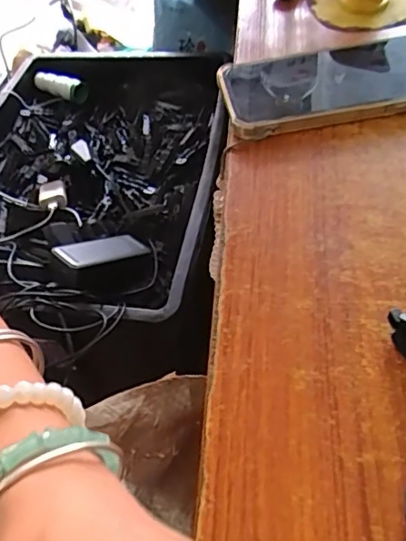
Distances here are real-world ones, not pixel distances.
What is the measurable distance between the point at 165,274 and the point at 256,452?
1.755 ft

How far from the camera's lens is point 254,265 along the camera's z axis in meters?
0.297

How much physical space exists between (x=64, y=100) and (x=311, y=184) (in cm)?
79.0

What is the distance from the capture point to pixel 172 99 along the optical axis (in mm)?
1019

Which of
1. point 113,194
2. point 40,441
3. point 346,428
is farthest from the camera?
point 113,194

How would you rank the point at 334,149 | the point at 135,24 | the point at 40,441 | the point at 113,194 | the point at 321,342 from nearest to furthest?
the point at 40,441 → the point at 321,342 → the point at 334,149 → the point at 113,194 → the point at 135,24

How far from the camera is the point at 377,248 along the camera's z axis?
0.972 ft

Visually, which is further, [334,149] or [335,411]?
[334,149]

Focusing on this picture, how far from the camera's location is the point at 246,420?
242 mm

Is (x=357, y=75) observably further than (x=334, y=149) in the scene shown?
Yes

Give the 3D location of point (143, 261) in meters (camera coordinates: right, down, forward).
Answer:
(-0.080, -0.012, 0.719)

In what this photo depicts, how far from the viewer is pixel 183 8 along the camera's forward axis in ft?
3.336

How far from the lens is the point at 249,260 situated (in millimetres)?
300

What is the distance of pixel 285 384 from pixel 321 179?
5.56 inches

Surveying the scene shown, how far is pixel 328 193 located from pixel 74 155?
63.2 cm

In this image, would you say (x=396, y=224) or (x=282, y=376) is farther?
(x=396, y=224)

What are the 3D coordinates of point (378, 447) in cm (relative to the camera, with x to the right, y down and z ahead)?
(7.2, 7.3, 23.1)

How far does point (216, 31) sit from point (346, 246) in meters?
0.856

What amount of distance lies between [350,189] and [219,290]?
10.9 centimetres

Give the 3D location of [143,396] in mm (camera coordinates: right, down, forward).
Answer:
(-32, 67, 295)

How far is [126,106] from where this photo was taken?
1.028 m

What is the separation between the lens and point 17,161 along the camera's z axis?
0.906 metres

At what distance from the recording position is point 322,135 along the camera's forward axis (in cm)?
36.2
